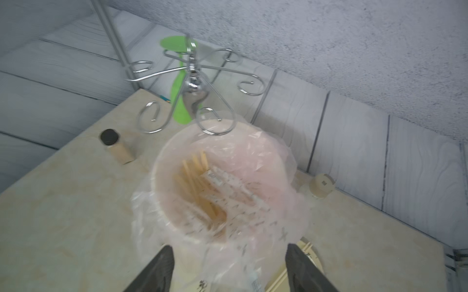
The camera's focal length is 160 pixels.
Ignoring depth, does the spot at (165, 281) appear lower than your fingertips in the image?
yes
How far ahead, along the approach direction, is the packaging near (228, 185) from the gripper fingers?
18 centimeters
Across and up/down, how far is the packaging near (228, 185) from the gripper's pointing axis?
left: 1 centimeter, then down: 9 centimeters
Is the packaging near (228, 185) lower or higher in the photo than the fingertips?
higher
